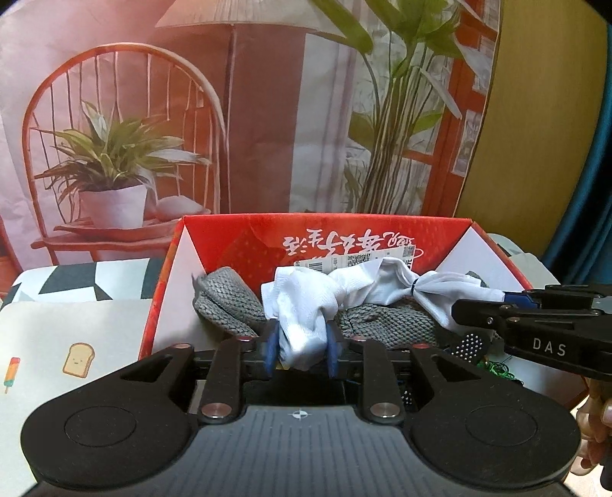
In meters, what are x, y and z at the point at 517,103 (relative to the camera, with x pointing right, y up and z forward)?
(0.473, 0.332, 0.411)

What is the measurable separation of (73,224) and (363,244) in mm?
560

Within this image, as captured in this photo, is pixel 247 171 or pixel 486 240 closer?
pixel 486 240

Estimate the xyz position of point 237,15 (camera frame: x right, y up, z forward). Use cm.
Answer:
(-9.2, 35.6, 29.9)

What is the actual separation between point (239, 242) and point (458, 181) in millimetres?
544

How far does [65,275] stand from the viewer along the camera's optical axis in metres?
0.336

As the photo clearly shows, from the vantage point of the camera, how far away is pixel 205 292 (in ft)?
0.711

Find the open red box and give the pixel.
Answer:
[237,233]

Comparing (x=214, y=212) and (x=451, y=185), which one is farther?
(x=451, y=185)

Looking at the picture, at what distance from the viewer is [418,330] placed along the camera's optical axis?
20.4cm

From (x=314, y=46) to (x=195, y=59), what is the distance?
184 mm

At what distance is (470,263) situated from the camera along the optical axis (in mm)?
271

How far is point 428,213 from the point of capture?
600 millimetres

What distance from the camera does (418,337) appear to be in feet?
0.661

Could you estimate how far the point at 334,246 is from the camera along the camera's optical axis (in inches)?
10.72

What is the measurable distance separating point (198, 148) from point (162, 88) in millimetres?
124

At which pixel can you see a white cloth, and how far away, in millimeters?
(367, 283), 234 millimeters

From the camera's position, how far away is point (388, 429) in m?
0.052

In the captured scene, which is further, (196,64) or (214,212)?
(214,212)
